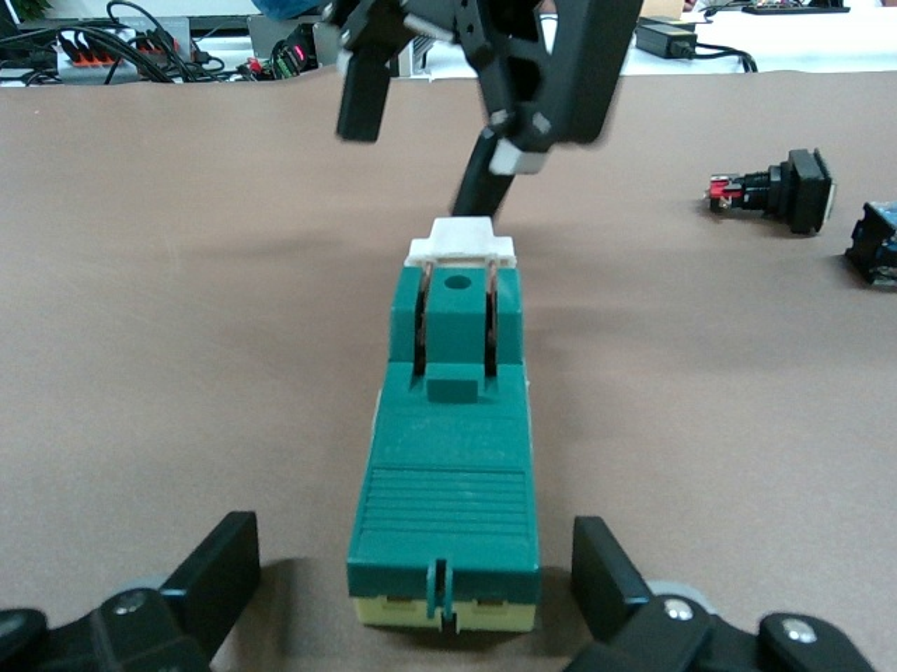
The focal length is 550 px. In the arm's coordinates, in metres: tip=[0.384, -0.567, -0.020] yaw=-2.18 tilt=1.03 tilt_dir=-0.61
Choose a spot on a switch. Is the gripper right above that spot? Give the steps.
Switch: pixel (456, 420)
Spot straight below the gripper: (418, 547)
Gap right in the picture ≈ 0.012 m
Gap up in the picture ≈ 0.013 m
Picture right, in the arm's axes = (cos(yaw), sin(yaw)) = (cos(-2.18), sin(-2.18)) = (-0.572, -0.820)
Picture up, in the arm's axes = (-sin(yaw), cos(yaw)) = (0.820, -0.572)
Move = gap right × picture right + gap up × picture up = 0.012 × (-0.572, -0.820) + 0.013 × (0.820, -0.572) = (0.004, -0.017) m
Goal = tip + move = (0.384, -0.567) + (0.004, -0.017) = (0.388, -0.584) m
Distance to move = √(0.004² + (-0.017)²) = 0.017 m
Lined up (within 0.02 m)? 0.017 < 0.02, so yes
